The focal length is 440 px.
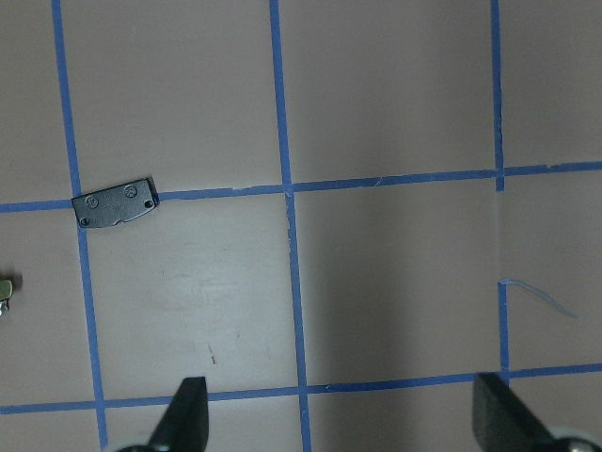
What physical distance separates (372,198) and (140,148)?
27.0 cm

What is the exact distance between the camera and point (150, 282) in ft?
1.66

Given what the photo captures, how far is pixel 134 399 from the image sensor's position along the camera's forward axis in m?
0.52

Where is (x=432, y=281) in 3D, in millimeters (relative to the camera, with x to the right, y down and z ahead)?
(150, 62, 510)

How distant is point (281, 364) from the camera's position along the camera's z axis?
1.698ft

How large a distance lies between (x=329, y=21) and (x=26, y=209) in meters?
0.40

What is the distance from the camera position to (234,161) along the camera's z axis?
0.50 m

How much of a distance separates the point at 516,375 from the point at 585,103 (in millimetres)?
326

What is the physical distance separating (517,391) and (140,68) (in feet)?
1.90

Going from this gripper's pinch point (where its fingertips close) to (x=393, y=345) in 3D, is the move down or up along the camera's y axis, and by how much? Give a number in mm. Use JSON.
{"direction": "down", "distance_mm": 81}

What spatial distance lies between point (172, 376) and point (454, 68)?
482 mm

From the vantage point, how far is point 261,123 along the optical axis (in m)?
0.49

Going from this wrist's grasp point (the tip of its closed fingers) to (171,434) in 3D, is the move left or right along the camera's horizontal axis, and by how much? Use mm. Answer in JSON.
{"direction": "left", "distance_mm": 46}

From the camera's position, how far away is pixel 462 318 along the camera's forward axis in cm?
51.4

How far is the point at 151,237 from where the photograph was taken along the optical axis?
1.649 feet

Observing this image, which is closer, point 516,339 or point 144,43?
point 144,43

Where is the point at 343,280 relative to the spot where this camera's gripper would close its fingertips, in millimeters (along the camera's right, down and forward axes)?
(35, 4, 349)

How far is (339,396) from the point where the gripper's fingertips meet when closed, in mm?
390

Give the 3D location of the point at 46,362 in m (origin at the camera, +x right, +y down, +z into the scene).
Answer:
(-0.304, 0.159, 0.514)

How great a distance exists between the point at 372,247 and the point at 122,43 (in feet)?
1.18

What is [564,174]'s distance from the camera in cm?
50.1

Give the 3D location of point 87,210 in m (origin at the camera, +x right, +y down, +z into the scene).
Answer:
(-0.242, -0.019, 0.490)

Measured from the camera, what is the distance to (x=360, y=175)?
499 millimetres
